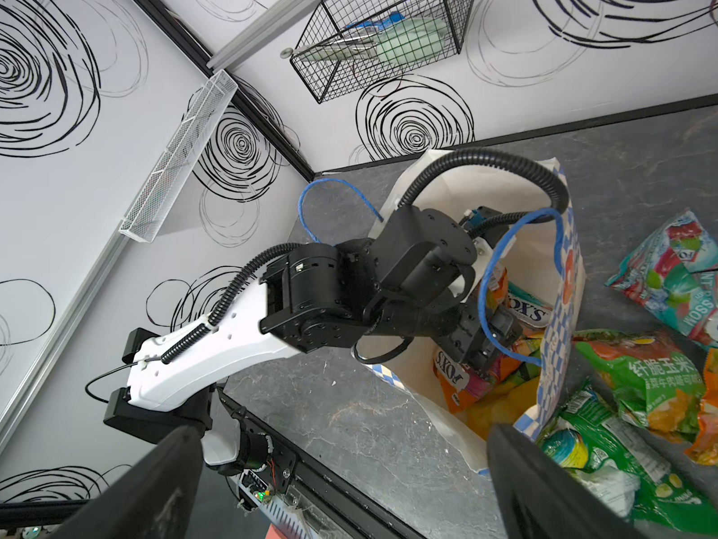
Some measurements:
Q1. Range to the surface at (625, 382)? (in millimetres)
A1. 353 millimetres.

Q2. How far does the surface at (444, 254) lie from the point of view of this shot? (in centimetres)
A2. 22.8 centimetres.

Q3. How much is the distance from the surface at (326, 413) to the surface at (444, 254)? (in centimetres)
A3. 50.7 centimetres.

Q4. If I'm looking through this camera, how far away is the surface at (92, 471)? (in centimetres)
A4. 65.7 centimetres.

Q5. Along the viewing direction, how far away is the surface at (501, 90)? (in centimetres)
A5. 63.4 centimetres.

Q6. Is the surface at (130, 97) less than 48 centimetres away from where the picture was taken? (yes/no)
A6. No.

